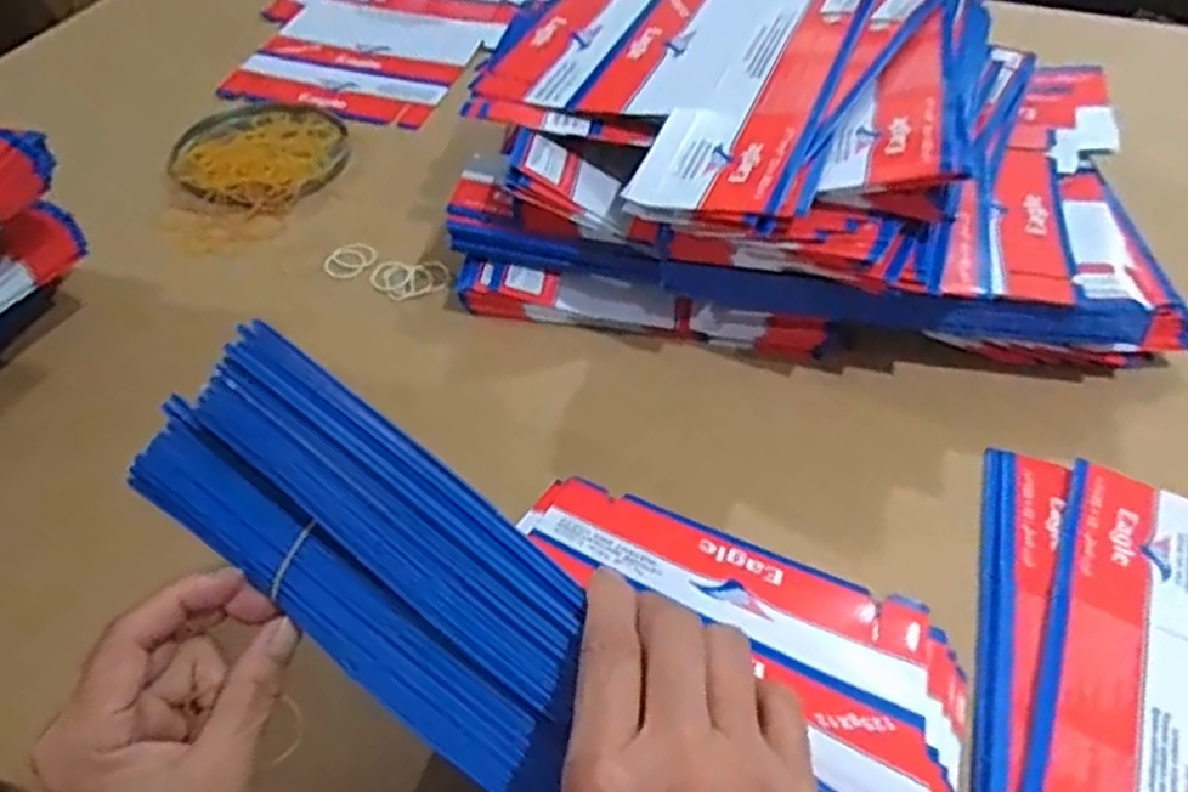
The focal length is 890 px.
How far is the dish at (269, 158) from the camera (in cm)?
87.9
